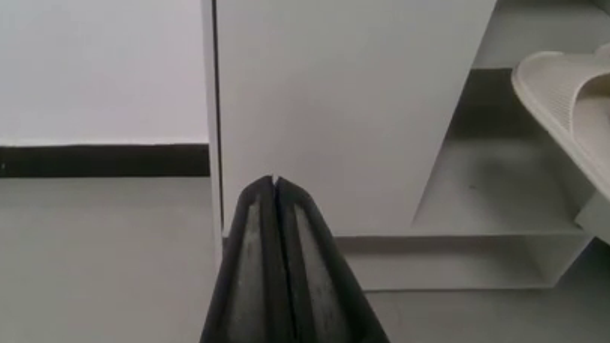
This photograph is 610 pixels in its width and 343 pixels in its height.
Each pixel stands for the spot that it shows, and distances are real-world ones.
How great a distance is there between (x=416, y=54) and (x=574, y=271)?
0.517m

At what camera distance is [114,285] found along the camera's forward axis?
2.141 ft

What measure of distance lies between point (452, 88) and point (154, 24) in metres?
0.392

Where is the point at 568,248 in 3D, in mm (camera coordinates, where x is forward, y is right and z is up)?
(706, 353, -107)

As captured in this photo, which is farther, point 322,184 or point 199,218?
point 199,218

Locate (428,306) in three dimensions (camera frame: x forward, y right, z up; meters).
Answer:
(0.710, 0.173, -0.192)

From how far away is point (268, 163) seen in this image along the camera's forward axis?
1.663 ft

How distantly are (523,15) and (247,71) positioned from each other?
0.362 metres

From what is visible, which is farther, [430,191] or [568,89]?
[430,191]

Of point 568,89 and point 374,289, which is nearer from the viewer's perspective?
point 568,89

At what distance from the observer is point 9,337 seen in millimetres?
581

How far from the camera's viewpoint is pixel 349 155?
51.6 centimetres

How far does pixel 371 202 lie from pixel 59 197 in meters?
0.498

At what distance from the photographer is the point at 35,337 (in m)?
0.586

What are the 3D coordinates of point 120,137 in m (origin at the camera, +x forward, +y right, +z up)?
(0.743, -0.291, 0.054)

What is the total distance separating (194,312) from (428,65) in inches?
16.70

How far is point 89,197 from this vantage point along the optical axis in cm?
74.4

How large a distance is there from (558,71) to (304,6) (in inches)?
8.37

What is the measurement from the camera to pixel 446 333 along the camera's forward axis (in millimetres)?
684

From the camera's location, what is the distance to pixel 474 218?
0.650 metres

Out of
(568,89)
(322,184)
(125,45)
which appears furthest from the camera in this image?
(125,45)

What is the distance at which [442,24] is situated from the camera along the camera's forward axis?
0.435 meters

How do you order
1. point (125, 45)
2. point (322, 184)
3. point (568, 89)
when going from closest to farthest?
point (568, 89)
point (322, 184)
point (125, 45)
